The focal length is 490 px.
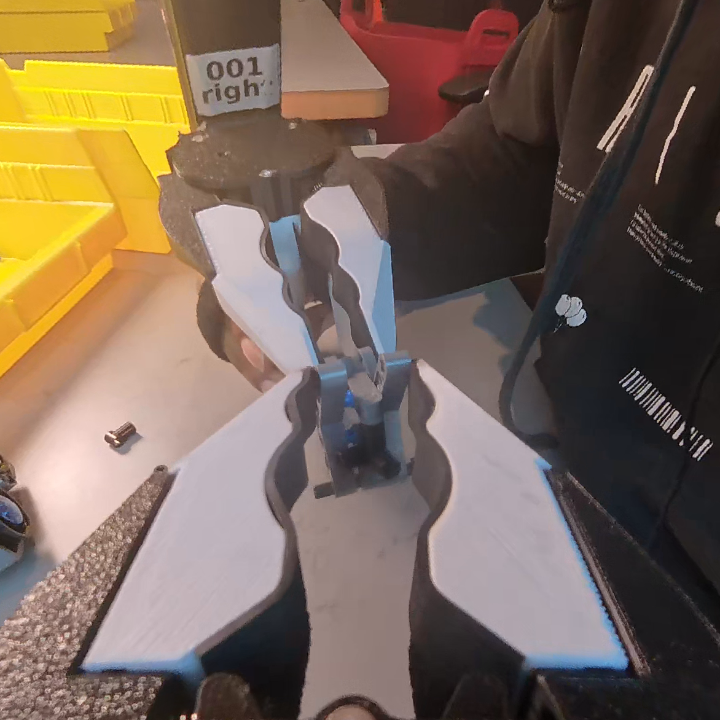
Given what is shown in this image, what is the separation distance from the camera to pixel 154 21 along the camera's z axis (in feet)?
3.616

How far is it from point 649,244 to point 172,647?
23.2 cm

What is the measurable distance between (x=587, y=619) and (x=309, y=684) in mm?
152

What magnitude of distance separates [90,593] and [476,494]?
0.208ft

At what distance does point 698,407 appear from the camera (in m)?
0.186

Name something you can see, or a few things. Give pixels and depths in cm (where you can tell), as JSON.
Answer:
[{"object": "grey table", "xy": [133, 343], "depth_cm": 35.4}, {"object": "loose black pin", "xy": [120, 433], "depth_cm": 27.4}, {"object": "thin grey beam", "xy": [344, 320]}]

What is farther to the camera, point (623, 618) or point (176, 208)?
point (176, 208)

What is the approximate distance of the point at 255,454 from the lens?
97mm

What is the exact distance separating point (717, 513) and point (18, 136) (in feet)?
1.612

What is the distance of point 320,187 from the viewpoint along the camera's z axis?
231 millimetres

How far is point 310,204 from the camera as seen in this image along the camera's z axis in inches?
8.48

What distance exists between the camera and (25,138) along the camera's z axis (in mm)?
392

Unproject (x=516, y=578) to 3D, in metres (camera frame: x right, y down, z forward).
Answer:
(0.023, 0.033, 0.070)

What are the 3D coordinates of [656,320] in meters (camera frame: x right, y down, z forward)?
(0.124, -0.015, 0.209)

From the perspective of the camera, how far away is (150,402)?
30.5 cm

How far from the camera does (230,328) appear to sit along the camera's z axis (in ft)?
0.719
